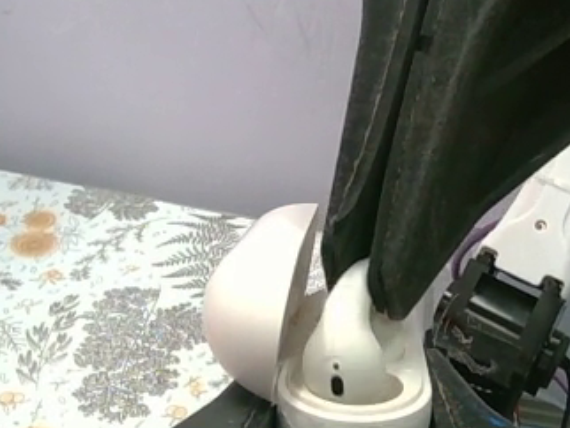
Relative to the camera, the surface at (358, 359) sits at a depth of 10.1 centimetres.
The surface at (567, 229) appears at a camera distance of 42.8 centimetres.
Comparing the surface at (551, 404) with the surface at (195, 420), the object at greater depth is the surface at (551, 404).
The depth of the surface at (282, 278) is 10.2 centimetres.
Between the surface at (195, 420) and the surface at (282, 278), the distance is 2.3 centimetres.
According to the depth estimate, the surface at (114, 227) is 70.1 centimetres from the camera.
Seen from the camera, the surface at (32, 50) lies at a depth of 74.2 centimetres.
